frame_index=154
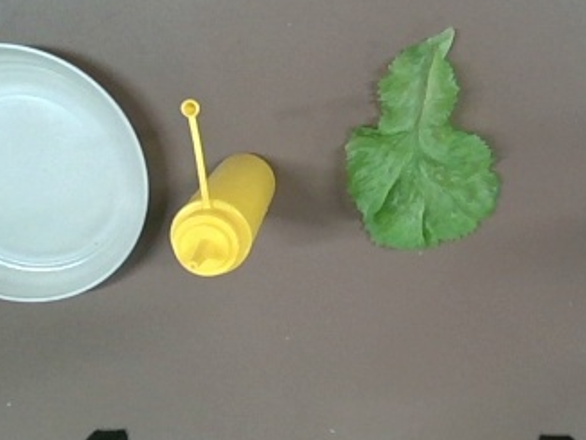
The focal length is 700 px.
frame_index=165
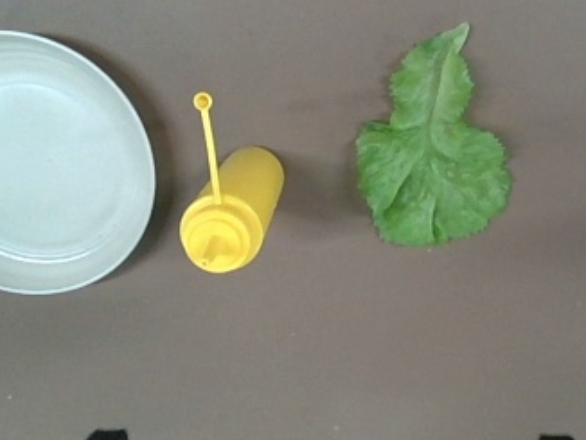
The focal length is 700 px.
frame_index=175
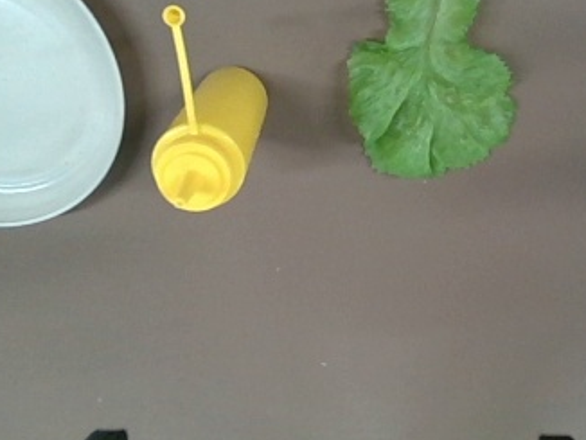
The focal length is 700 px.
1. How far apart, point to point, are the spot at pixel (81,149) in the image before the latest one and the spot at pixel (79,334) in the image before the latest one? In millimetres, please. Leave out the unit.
159
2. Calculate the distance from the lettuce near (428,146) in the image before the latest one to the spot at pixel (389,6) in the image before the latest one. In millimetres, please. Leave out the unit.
105
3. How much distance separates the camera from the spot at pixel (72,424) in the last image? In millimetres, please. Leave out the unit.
630
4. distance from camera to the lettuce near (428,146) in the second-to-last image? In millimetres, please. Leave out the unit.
502
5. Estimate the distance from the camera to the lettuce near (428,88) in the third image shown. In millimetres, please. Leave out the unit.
461
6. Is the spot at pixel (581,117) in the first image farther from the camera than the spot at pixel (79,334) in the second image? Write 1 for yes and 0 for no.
0
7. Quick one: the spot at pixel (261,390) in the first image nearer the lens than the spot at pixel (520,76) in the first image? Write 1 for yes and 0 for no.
0
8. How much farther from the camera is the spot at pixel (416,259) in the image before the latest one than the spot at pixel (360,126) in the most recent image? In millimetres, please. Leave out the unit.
85
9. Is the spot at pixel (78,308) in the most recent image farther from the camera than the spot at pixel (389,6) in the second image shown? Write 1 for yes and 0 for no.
1
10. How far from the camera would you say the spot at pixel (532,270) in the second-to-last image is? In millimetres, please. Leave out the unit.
544
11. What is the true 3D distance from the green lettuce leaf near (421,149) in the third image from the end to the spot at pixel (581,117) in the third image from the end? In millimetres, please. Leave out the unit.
127
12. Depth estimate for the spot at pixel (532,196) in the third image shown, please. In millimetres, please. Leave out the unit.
505
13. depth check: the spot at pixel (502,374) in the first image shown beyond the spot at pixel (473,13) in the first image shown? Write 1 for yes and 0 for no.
1
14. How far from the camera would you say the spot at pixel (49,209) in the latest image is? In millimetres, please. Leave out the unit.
519
